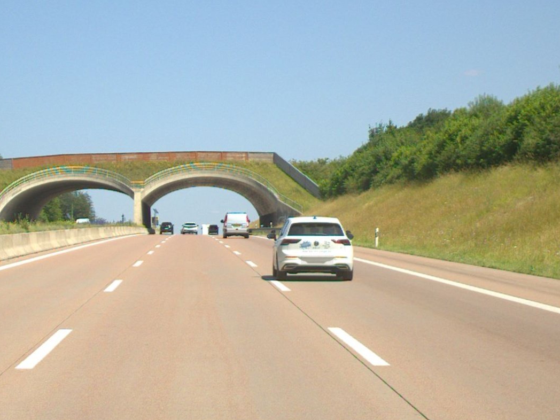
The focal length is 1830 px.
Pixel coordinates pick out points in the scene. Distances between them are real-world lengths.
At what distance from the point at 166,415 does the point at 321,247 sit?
1023 inches

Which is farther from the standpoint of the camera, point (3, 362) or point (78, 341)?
point (78, 341)

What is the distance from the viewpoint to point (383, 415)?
13776 millimetres

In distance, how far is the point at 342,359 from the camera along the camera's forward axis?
62.1 ft

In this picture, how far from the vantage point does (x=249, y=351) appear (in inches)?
779

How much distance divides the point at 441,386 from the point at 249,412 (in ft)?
8.51

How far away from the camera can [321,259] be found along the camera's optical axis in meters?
39.4

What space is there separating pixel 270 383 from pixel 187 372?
128cm

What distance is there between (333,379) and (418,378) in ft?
2.63

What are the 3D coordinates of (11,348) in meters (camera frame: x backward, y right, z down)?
(-20.14, -2.97, 1.52)

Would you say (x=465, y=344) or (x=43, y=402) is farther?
(x=465, y=344)

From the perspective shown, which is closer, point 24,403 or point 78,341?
point 24,403

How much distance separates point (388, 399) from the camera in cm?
1494

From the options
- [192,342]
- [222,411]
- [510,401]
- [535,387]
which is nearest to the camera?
[222,411]

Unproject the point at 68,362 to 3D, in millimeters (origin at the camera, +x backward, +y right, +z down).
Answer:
(-18368, -2133, 1521)

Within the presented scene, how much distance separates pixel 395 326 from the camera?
2440 cm

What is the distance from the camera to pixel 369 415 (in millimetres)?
13775

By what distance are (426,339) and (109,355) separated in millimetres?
4446

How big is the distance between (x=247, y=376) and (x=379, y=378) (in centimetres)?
121

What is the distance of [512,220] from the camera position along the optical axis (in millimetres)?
77978

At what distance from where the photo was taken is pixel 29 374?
1701cm

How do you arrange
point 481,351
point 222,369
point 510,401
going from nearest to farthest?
point 510,401 < point 222,369 < point 481,351

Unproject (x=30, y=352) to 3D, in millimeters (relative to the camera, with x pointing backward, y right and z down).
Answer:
(-19424, -2659, 1512)
